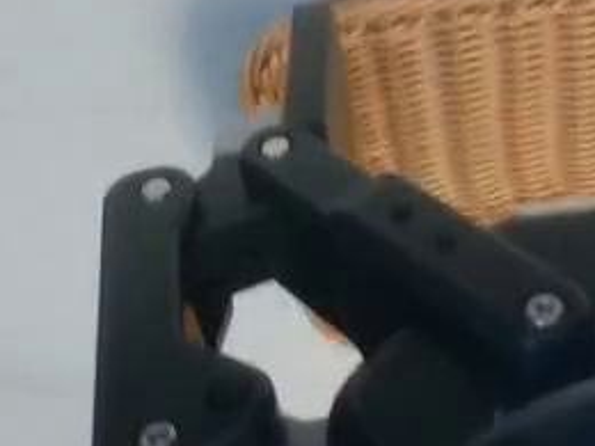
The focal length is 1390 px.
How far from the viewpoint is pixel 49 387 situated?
2.445 ft

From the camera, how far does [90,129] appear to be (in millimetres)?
610

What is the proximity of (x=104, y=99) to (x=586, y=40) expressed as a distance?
0.205 metres

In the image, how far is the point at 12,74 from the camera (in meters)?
0.587

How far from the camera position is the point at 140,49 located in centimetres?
57.7

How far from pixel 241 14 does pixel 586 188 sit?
17.8cm

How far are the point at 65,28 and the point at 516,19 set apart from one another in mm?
182

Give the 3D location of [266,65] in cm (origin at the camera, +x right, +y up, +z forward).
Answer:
(-1.1, 5.7, 50.0)

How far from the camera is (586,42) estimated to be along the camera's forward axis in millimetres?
559

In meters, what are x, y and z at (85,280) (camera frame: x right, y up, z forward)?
(-0.102, -0.028, 0.684)

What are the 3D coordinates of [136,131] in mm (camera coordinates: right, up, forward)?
(-70, 40, 611)

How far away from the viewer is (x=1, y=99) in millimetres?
597

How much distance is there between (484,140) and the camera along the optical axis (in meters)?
0.598

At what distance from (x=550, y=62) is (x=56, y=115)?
212mm

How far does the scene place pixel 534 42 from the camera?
22.01 inches

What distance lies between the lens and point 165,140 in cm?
61.5
